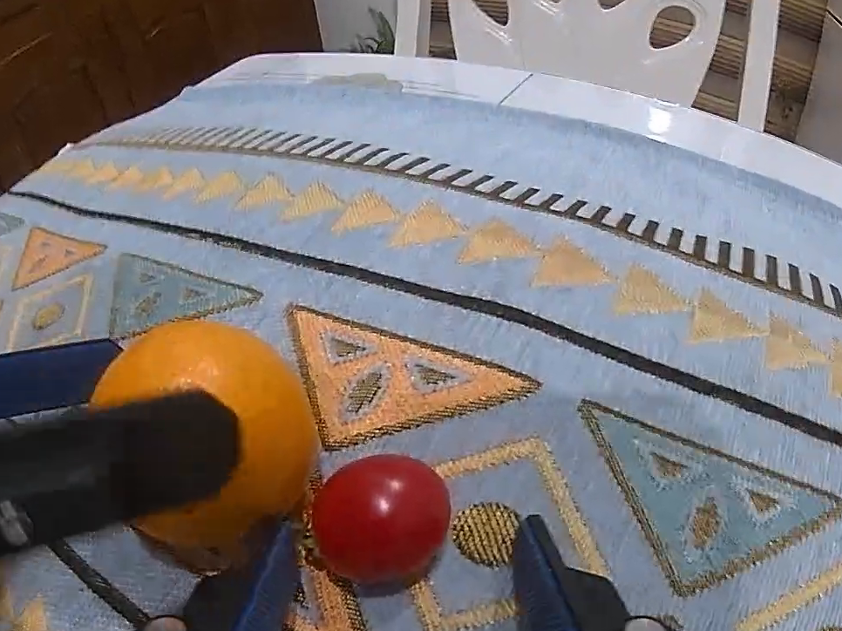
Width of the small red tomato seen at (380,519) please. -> 3.1 centimeters wide.
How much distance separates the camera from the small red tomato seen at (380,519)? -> 11.1 centimeters.
